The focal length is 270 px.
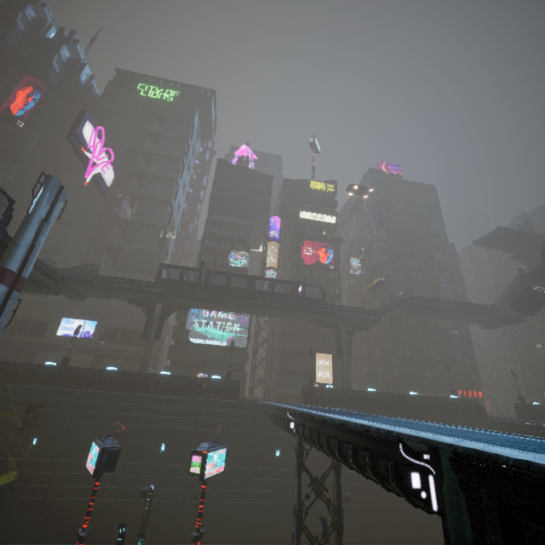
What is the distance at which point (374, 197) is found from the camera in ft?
195

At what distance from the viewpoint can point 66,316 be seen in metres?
44.0

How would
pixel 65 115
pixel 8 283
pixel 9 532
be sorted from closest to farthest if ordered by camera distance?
1. pixel 8 283
2. pixel 9 532
3. pixel 65 115

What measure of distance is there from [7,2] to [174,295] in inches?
3474

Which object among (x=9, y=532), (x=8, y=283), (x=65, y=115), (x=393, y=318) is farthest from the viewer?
(x=65, y=115)

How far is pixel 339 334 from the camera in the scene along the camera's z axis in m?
38.9

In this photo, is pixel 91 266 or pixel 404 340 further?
pixel 404 340

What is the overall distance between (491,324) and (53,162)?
91001 mm

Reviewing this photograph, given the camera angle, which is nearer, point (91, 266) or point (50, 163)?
point (91, 266)

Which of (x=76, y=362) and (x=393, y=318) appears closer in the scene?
(x=76, y=362)

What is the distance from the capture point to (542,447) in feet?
17.9

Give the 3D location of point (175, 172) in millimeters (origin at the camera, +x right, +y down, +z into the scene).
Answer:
(-21226, -21974, 59844)

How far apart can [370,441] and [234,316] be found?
36.6m

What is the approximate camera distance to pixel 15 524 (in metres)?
23.3

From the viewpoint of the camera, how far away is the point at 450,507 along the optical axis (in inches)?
249

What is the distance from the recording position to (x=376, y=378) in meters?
48.2

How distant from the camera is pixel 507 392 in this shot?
237 feet

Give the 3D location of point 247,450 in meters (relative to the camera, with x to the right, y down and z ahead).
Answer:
(-2.62, 18.55, 28.47)

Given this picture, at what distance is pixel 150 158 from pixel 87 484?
57365 mm

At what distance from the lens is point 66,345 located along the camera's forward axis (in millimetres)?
42281

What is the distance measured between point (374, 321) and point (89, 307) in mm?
45274

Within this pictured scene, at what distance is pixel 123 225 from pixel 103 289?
23.6 meters

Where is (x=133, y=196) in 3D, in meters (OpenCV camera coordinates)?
(-28.17, -15.42, 55.12)
